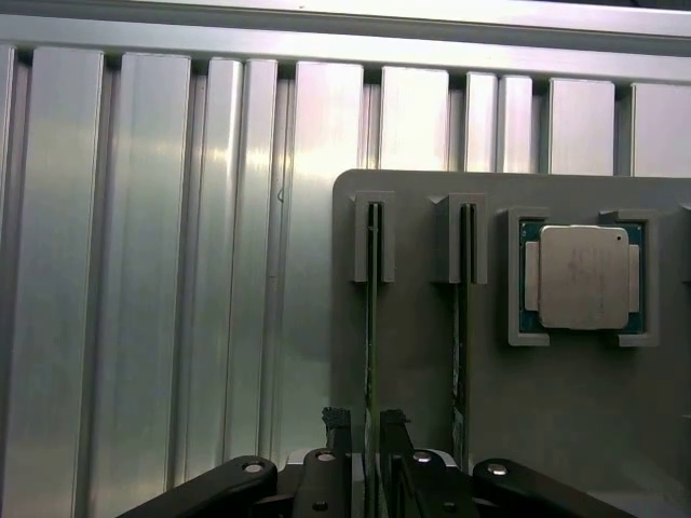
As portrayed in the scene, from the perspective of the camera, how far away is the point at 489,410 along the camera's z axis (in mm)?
184

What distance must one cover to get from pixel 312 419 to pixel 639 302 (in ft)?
0.49

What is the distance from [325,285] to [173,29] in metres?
0.14

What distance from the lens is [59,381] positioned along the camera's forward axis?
0.19 m

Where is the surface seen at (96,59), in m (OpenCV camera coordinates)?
(-0.113, -0.093, 0.192)

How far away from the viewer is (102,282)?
189 millimetres

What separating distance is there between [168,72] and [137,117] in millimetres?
25

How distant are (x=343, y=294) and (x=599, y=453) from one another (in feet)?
0.44

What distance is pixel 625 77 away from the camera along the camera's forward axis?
20.0 cm

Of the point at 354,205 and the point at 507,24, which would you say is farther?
the point at 507,24

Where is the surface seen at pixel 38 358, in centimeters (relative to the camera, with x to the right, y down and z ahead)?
(-13.6, 4.2, 18.6)

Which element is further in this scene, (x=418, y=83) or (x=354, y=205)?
(x=418, y=83)

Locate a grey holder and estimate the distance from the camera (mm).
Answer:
(420, 390), 183 mm

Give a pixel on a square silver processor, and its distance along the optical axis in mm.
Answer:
(582,277), 174 mm

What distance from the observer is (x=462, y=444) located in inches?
6.95

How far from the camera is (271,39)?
0.20 m

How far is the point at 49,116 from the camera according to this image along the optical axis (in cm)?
19.0

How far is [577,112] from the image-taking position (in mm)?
198
